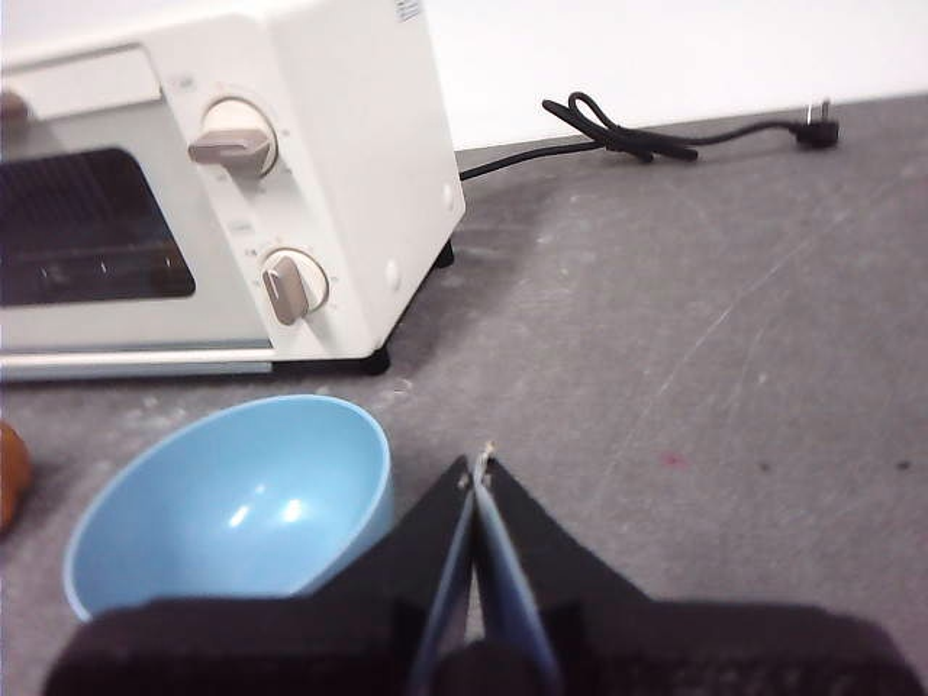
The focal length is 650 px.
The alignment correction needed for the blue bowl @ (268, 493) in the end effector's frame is 9.6 centimeters to the left and 10.3 centimeters down.
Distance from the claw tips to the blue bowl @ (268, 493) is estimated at 20.3 centimeters.
